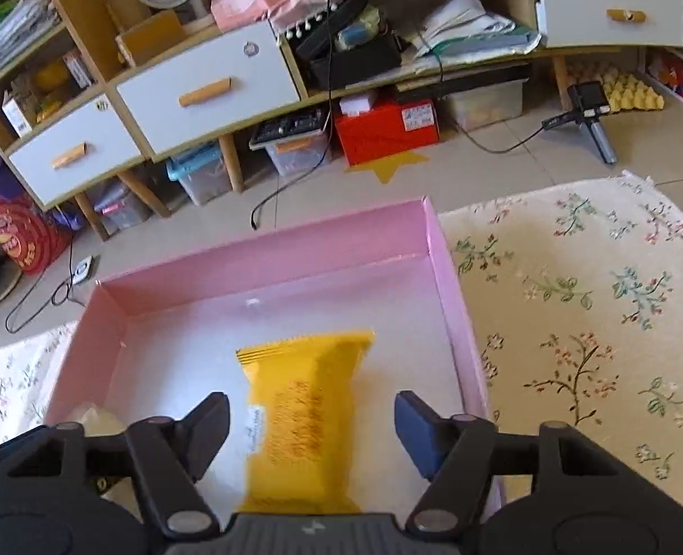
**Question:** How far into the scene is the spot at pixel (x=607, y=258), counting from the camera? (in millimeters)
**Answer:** The camera is 233 mm from the spot at pixel (x=607, y=258).

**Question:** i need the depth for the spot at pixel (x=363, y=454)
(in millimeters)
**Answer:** Around 194 mm.

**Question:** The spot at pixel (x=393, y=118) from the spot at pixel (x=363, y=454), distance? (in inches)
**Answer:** That's roughly 32.6 in.

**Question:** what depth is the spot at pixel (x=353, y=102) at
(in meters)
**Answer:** 0.878 m or so.

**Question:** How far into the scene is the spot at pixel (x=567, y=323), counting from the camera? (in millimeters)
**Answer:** Looks like 212 mm.

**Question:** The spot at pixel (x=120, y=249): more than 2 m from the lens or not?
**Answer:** No.

